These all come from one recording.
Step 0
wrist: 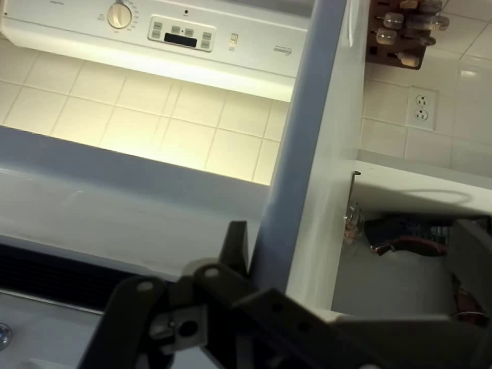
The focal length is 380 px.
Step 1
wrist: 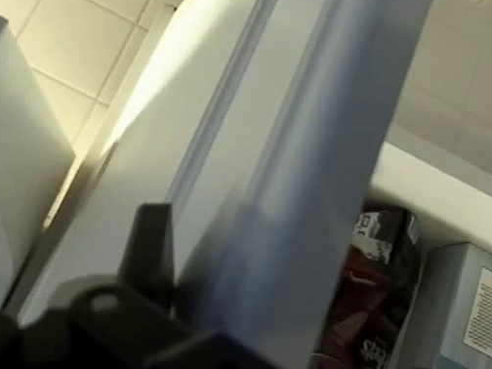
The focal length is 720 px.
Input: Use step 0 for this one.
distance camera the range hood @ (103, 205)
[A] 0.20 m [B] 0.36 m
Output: B
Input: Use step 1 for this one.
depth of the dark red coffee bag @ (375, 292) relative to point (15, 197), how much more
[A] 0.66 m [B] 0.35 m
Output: B
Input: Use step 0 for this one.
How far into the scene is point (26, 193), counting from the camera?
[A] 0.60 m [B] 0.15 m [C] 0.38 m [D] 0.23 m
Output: C
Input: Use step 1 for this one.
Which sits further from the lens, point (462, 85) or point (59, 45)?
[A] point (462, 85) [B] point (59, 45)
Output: A
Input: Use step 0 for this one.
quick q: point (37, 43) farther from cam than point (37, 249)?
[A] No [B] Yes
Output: B
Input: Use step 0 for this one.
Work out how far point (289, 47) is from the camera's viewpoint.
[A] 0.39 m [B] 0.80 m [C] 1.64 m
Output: B
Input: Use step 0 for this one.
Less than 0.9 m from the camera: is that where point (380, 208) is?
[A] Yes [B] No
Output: A
